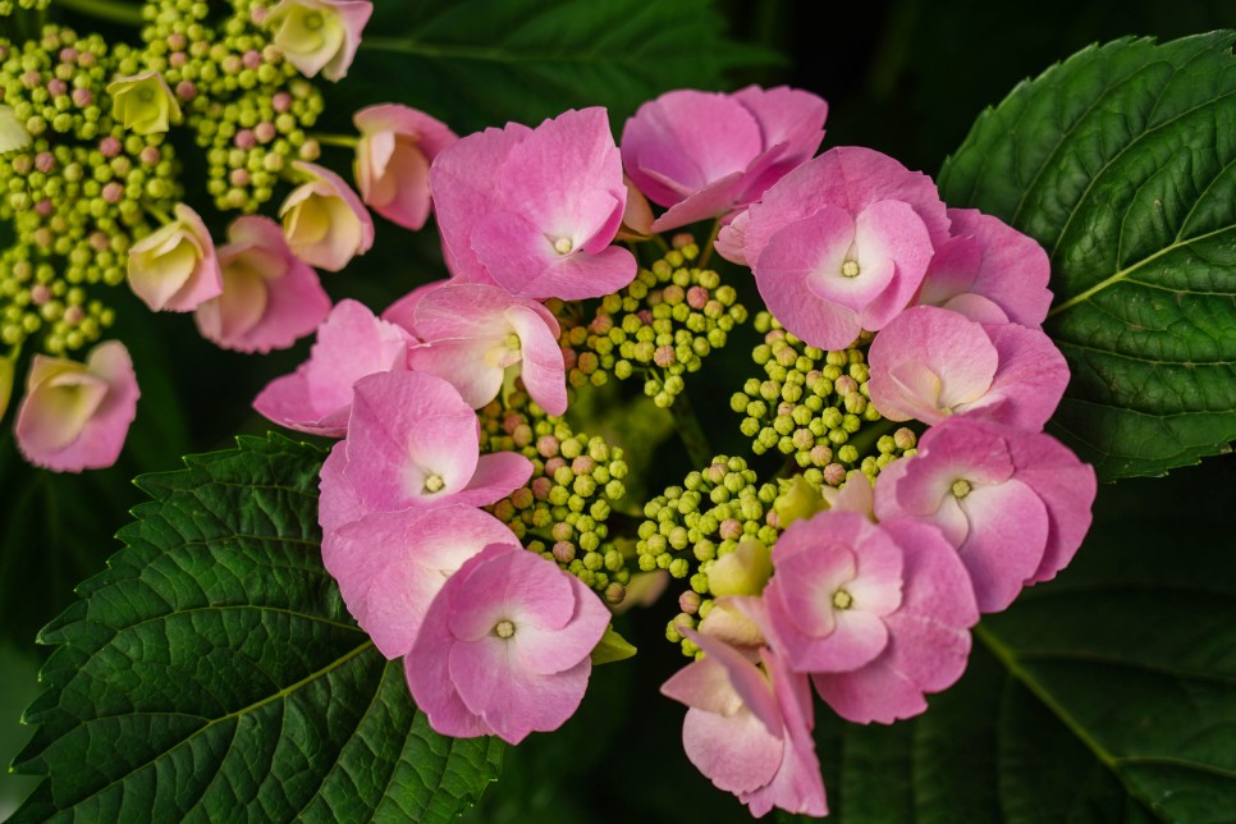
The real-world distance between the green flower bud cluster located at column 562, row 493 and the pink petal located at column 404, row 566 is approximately 29 millimetres.
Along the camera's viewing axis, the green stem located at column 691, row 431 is 332 millimetres out.
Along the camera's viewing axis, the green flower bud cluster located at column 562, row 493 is 310 millimetres out.
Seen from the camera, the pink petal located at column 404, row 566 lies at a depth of 300 millimetres.
